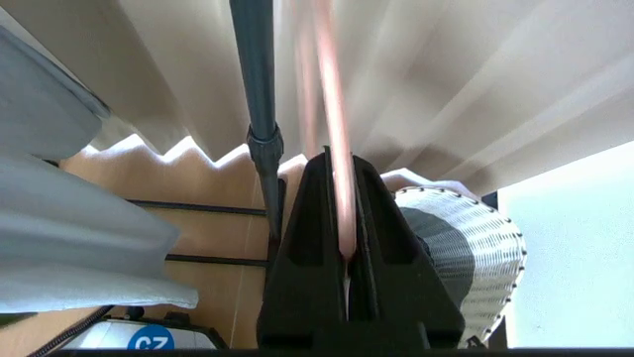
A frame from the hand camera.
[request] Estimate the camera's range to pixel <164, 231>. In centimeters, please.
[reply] ~72 cm
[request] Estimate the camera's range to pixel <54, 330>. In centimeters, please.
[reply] ~91 cm
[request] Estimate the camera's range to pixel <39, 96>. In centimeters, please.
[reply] ~55 cm
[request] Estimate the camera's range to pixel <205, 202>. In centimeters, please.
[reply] ~103 cm
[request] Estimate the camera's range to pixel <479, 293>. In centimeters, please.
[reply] ~72 cm
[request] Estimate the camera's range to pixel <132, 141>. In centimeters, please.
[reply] ~103 cm
